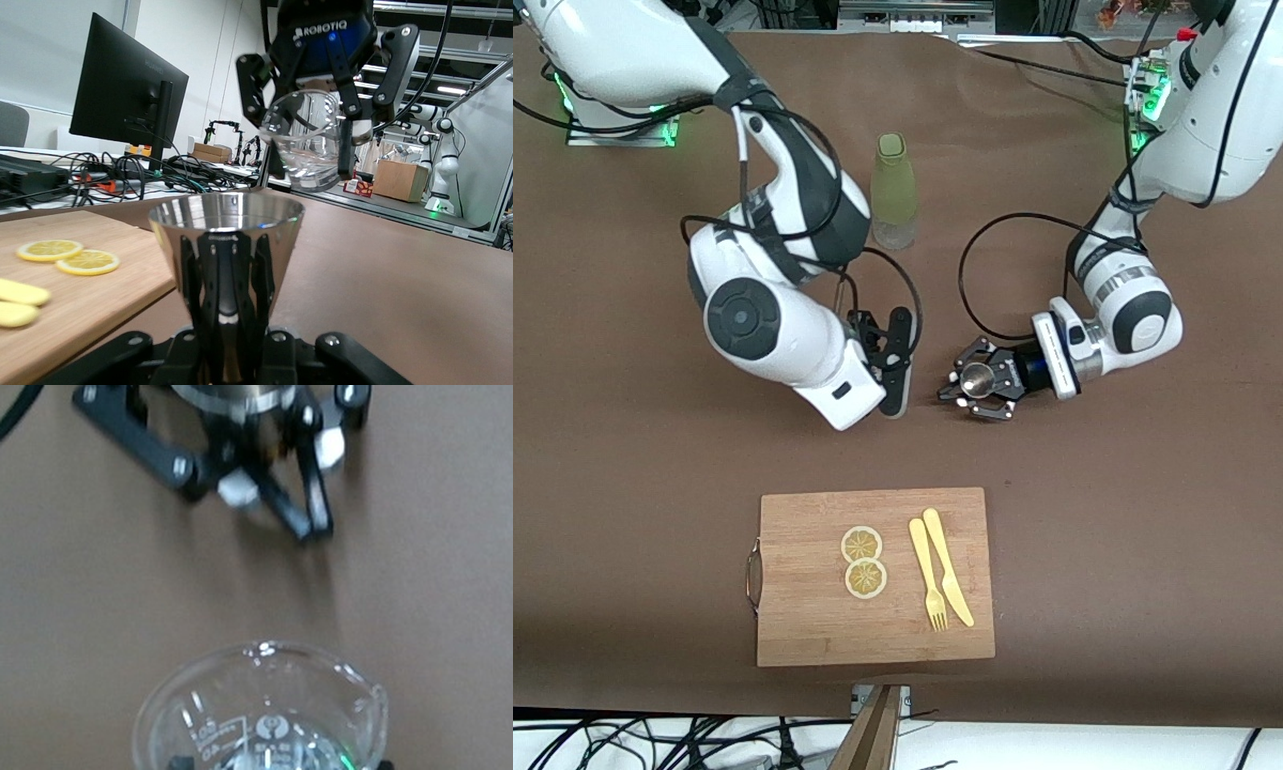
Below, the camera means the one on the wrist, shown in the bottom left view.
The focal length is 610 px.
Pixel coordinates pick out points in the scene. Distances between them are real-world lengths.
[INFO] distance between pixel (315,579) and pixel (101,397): 14 centimetres
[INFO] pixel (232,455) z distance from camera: 22 centimetres
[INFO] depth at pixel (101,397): 23 centimetres
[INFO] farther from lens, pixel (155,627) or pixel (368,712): pixel (155,627)
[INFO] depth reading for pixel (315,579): 32 centimetres
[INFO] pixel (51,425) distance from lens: 38 centimetres
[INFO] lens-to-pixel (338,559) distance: 32 centimetres
